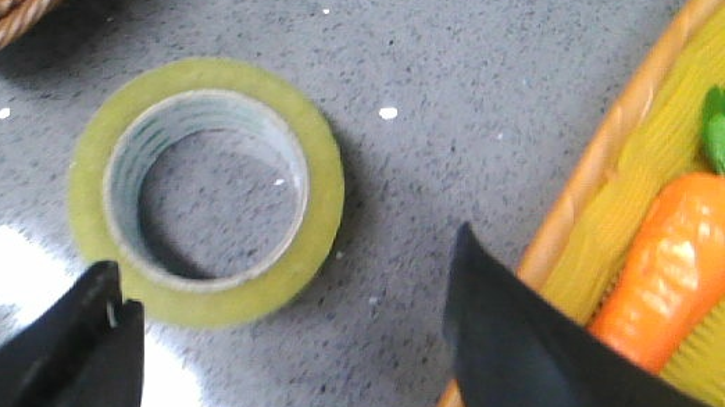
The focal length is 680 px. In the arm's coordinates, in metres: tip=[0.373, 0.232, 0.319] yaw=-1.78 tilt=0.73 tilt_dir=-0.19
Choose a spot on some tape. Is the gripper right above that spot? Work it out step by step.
Tape: pixel (184, 99)
Going straight down, the gripper lands at: (300, 354)
Error right in the picture: about -0.045 m
Error up in the picture: about 0.099 m
Picture right, in the arm's axes = (cos(yaw), sin(yaw)) = (cos(-1.78), sin(-1.78)) = (-0.208, -0.978)
Picture up, in the arm's axes = (-sin(yaw), cos(yaw)) = (0.978, -0.208)
Move = error right * picture right + error up * picture up = -0.045 * (-0.208, -0.978) + 0.099 * (0.978, -0.208) = (0.106, 0.023) m
Target = tip + move = (0.373, 0.232) + (0.106, 0.023) = (0.479, 0.255) m
Distance to move = sqrt(0.106^2 + 0.023^2) = 0.108 m
Lined up (within 0.02 m)? 0.108 >= 0.02, so no
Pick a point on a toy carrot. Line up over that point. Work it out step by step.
Toy carrot: pixel (671, 284)
Going straight down, the gripper lands at: (300, 354)
Error right in the picture: about 0.143 m
Error up in the picture: about 0.022 m
Picture right, in the arm's axes = (cos(yaw), sin(yaw)) = (cos(-1.78), sin(-1.78)) = (-0.208, -0.978)
Picture up, in the arm's axes = (-sin(yaw), cos(yaw)) = (0.978, -0.208)
Move = error right * picture right + error up * picture up = 0.143 * (-0.208, -0.978) + 0.022 * (0.978, -0.208) = (-0.008, -0.144) m
Target = tip + move = (0.373, 0.232) + (-0.008, -0.144) = (0.365, 0.088) m
Distance to move = sqrt((-0.008)^2 + (-0.144)^2) = 0.144 m
Already lined up (within 0.02 m)? 0.144 >= 0.02, so no
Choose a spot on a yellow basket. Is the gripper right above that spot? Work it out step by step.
Yellow basket: pixel (643, 145)
Going straight down, the gripper lands at: (300, 354)
Error right in the picture: about 0.138 m
Error up in the picture: about 0.074 m
Picture right, in the arm's axes = (cos(yaw), sin(yaw)) = (cos(-1.78), sin(-1.78)) = (-0.208, -0.978)
Picture up, in the arm's axes = (-sin(yaw), cos(yaw)) = (0.978, -0.208)
Move = error right * picture right + error up * picture up = 0.138 * (-0.208, -0.978) + 0.074 * (0.978, -0.208) = (0.044, -0.150) m
Target = tip + move = (0.373, 0.232) + (0.044, -0.150) = (0.417, 0.082) m
Distance to move = sqrt(0.044^2 + (-0.150)^2) = 0.156 m
Lined up (within 0.02 m)? 0.156 >= 0.02, so no
